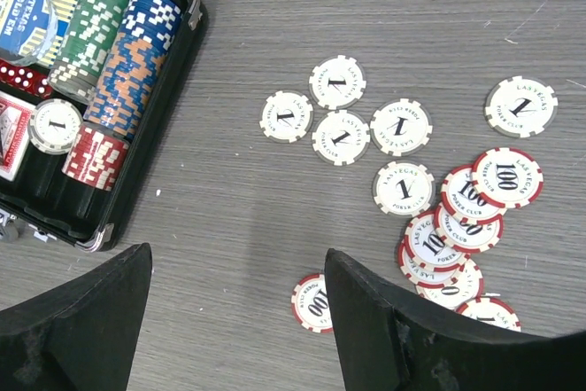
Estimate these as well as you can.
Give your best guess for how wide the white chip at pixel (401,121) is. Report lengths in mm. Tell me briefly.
Best guess: 40 mm.
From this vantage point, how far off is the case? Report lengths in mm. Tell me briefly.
Approximately 304 mm.
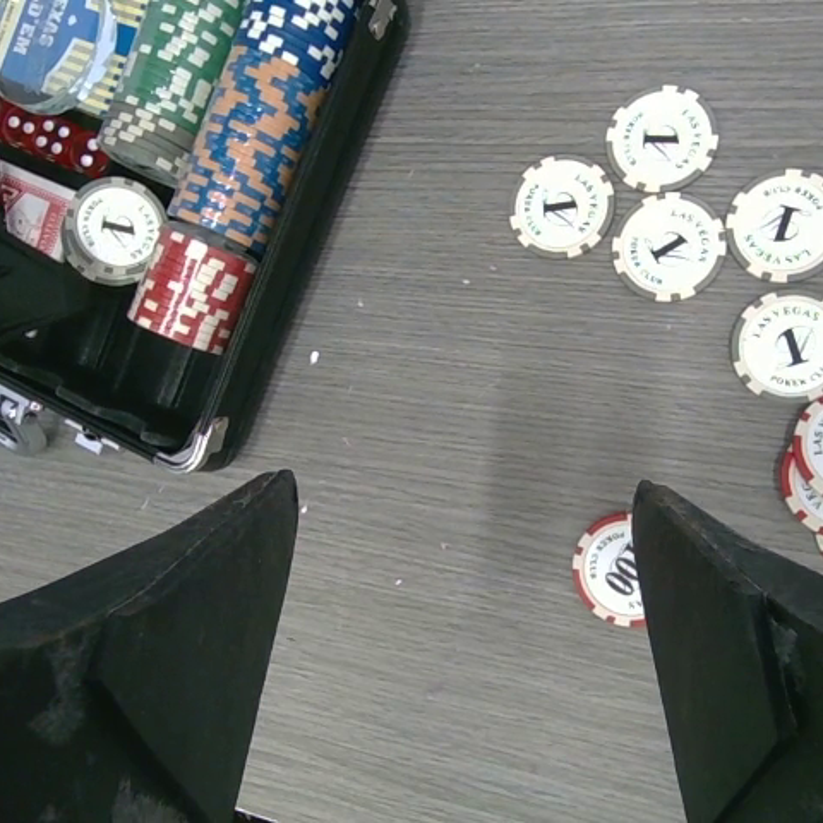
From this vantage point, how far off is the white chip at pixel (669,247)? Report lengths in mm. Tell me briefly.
Approximately 265 mm.
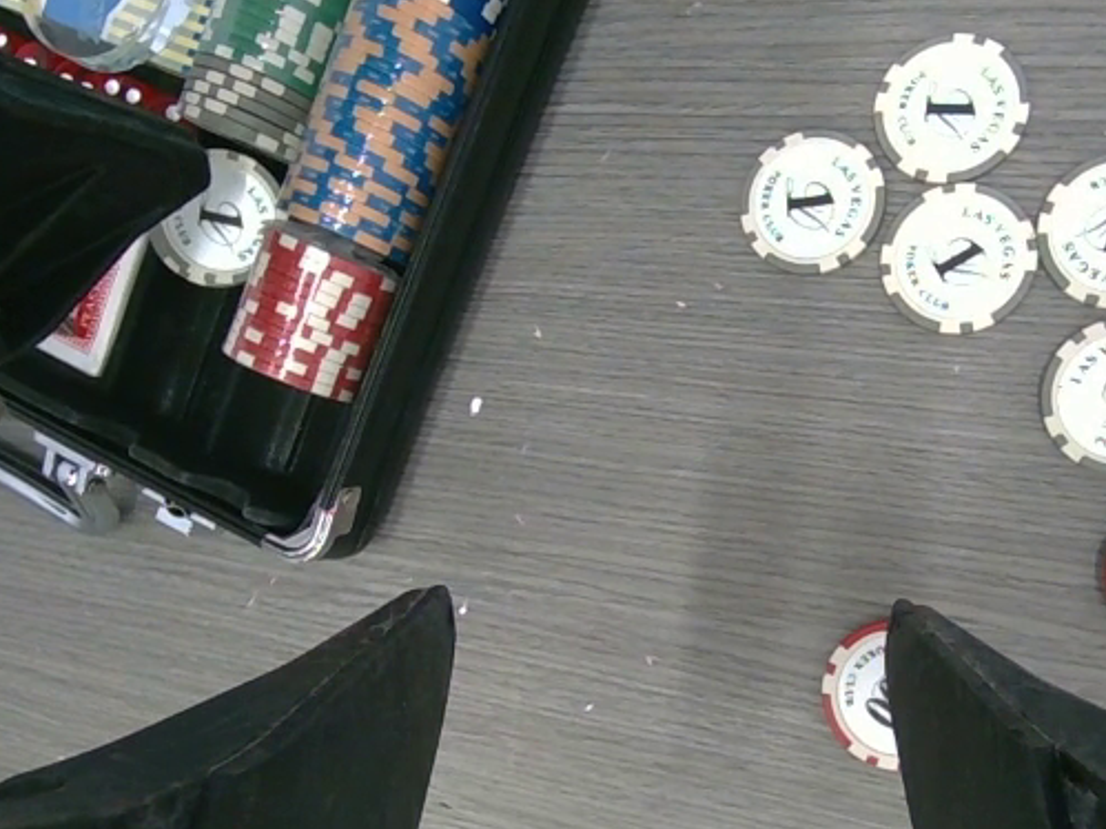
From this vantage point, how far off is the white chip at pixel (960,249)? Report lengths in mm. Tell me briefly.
Approximately 251 mm.
